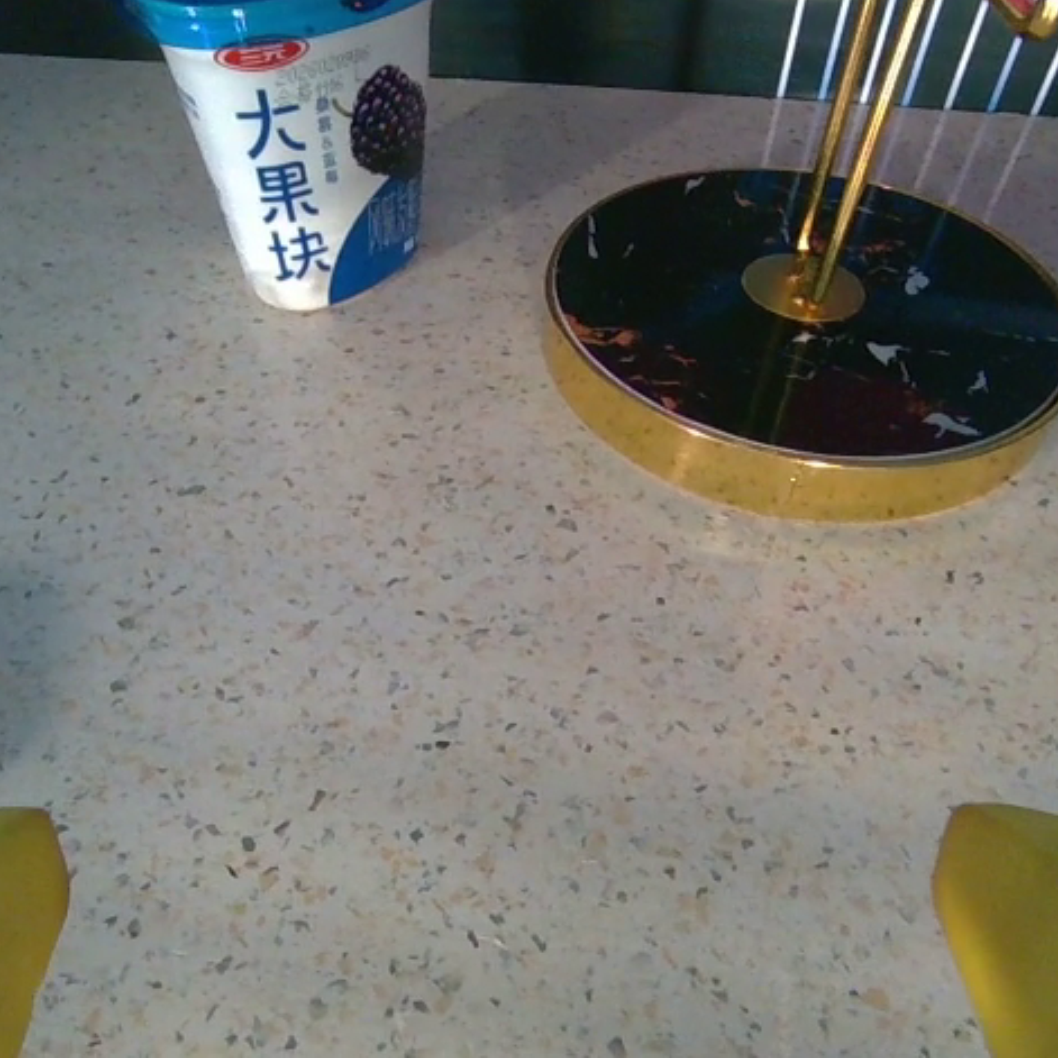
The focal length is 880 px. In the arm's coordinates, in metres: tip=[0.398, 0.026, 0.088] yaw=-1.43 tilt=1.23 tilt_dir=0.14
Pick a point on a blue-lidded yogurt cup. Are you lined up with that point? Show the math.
Blue-lidded yogurt cup: at (302, 149)
Where the gripper would land if lowered vertically: (493, 1045)
Error right in the image ≈ -0.052 m
Error up in the image ≈ 0.207 m
Image right, in the arm's axes = (cos(yaw), sin(yaw)) = (cos(-1.43), sin(-1.43)) = (0.140, -0.990)
Image up, in the arm's axes = (-sin(yaw), cos(yaw)) = (0.990, 0.140)
Move = error right * image right + error up * image up = -0.052 * (0.140, -0.990) + 0.207 * (0.990, 0.140) = (0.198, 0.080) m
Target = tip + move = (0.398, 0.026) + (0.198, 0.080) = (0.596, 0.106) m
Length of the move = sqrt(0.198^2 + 0.080^2) = 0.214 m
Lined up (within 0.02 m)? 0.214 >= 0.02, so no
